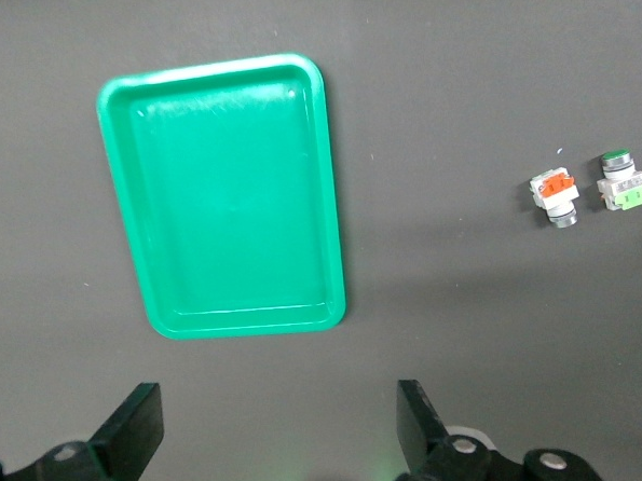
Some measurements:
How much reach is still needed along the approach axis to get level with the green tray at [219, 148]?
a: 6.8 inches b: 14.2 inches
b
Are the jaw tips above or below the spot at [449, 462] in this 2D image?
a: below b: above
b
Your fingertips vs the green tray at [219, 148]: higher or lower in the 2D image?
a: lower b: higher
a
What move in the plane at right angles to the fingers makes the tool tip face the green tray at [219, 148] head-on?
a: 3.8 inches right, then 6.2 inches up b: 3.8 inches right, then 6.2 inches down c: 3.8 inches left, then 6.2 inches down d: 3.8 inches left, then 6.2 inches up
d
